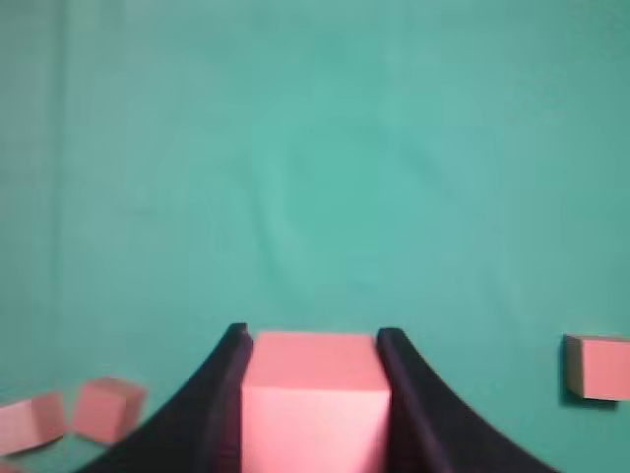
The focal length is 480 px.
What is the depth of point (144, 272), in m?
0.347
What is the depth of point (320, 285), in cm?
32.4
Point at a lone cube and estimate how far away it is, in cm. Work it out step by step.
Location: (595, 367)
Edges: (595, 336), (595, 401)
Size in the image = 401 - 336 = 65 px
Actual size ~ 3.5 cm
Depth = focal length * actual size / size in the image = 480 * 3.5 / 65 = 25.8 cm
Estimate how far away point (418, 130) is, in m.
0.324
